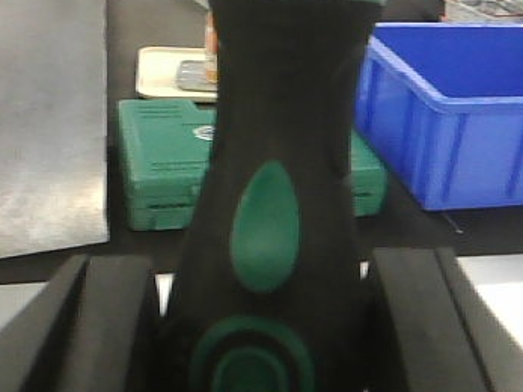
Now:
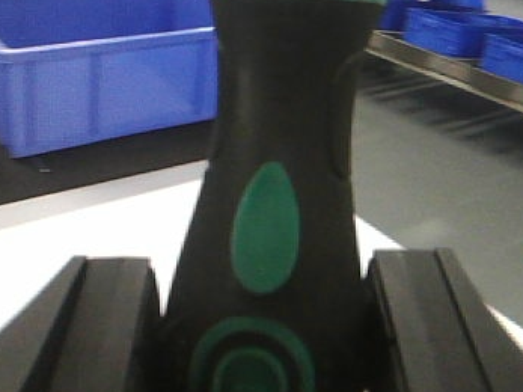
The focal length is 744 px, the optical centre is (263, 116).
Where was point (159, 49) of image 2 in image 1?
out of view
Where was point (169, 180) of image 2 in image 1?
out of view
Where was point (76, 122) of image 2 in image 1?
[493, 182]
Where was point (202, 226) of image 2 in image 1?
on the gripper
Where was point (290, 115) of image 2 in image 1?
moved
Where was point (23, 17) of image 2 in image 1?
[426, 55]
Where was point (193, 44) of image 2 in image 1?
out of view
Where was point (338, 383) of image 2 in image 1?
on the gripper
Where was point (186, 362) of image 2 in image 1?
on the gripper
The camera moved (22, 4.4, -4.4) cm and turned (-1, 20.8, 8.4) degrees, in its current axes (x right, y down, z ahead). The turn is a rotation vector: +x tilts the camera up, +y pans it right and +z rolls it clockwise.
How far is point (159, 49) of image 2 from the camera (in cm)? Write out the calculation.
Same point in image 1: out of view, so can't triangulate
Depth by eye ≈ 114.7 cm
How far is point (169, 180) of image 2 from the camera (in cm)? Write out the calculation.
Same point in image 1: out of view, so can't triangulate
Depth by eye ≈ 114.6 cm
